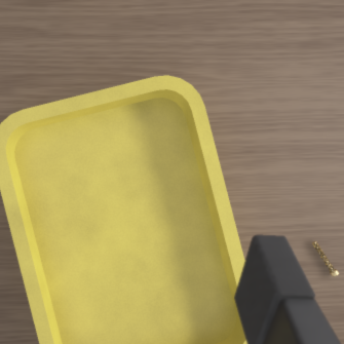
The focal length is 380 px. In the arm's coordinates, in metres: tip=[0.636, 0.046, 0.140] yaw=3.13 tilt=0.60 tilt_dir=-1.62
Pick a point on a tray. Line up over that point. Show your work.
Tray: pixel (123, 229)
Going straight down, the gripper lands at: (113, 219)
Offset right in the picture ≈ 0.006 m
Offset up in the picture ≈ -0.006 m
Picture right, in the arm's axes = (cos(yaw), sin(yaw)) = (cos(3.13), sin(3.13)) = (-1.000, 0.012)
Picture up, in the arm's axes = (-sin(yaw), cos(yaw)) = (-0.012, -1.000)
Move = offset right · picture right + offset up · picture up = 0.006 · (-1.000, 0.012) + (-0.006) · (-0.012, -1.000) = (-0.006, 0.006) m
Goal = tip + move = (0.636, 0.046) + (-0.006, 0.006) = (0.630, 0.052) m
Distance to move = √((-0.006)² + 0.006²) = 0.008 m
Lined up before the move (within 0.02 m)? 0.008 < 0.02, so yes
